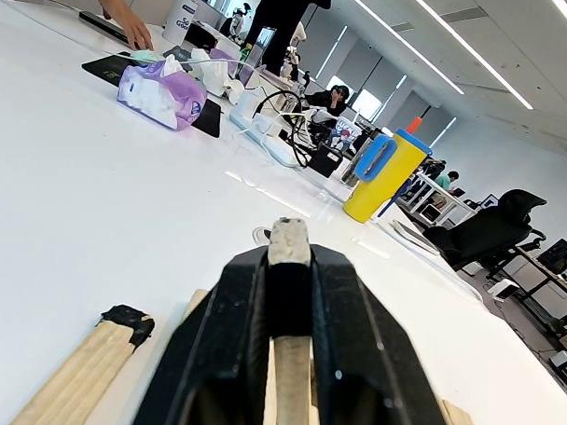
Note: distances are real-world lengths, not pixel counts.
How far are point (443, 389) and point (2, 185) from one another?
17.82 inches

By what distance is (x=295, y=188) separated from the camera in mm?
595

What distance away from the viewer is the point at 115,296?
0.19 metres

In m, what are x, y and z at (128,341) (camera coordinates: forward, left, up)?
(0.155, 0.087, -0.073)

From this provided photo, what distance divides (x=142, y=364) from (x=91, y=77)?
1.618ft

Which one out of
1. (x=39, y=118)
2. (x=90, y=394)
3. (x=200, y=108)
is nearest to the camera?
(x=90, y=394)

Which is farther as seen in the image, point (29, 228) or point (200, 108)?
point (200, 108)

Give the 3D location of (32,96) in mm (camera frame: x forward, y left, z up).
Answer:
(328, 282, 130)

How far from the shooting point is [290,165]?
701 millimetres

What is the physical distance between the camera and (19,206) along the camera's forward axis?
8.00 inches

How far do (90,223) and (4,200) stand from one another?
0.05 meters

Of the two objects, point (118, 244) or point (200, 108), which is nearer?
point (118, 244)

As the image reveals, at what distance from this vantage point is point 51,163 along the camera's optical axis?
25.8 centimetres

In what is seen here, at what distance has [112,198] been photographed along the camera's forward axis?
264mm

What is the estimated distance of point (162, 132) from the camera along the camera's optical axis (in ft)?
1.49

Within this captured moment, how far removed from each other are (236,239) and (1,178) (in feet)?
0.65

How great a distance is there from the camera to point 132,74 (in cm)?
45.4

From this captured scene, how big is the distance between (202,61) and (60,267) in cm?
79.7

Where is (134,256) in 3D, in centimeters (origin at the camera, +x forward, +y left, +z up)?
(22.3, 11.8, -3.5)

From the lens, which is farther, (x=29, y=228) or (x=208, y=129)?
(x=208, y=129)

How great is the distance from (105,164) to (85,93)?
186 millimetres

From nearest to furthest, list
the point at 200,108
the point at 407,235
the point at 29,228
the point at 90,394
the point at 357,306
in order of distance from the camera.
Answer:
the point at 357,306 → the point at 90,394 → the point at 29,228 → the point at 200,108 → the point at 407,235

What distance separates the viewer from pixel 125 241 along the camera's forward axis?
230 millimetres
